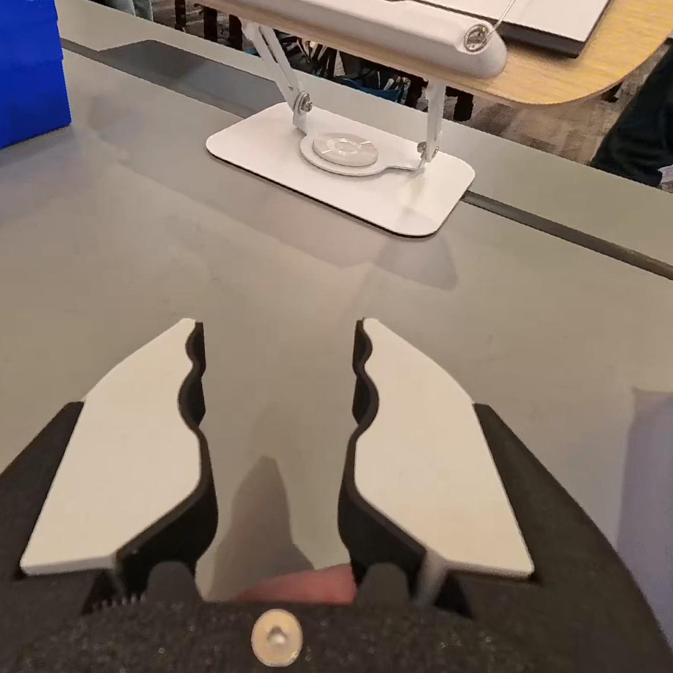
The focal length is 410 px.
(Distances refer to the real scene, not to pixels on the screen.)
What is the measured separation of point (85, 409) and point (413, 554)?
0.07 m

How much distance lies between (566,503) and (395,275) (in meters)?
0.24

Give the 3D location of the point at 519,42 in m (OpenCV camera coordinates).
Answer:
(0.090, -0.149, 0.232)

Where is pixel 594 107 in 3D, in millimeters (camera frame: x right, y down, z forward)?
(1757, -1594, 3253)

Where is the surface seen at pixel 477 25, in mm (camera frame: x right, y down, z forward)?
(66, -152, 220)

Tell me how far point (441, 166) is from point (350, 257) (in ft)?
0.61

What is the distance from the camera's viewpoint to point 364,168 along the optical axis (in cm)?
38.6

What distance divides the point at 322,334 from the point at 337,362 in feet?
0.07

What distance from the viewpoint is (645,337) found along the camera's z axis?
0.31m

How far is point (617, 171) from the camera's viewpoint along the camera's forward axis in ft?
4.17

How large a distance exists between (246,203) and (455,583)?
0.31m

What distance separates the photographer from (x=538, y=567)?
0.06m

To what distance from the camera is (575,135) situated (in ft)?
9.15

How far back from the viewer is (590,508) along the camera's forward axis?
20.8cm

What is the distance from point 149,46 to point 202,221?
0.41 meters

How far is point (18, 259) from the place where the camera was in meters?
0.23

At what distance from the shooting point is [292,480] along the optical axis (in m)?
0.18

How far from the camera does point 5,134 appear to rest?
1.005 ft
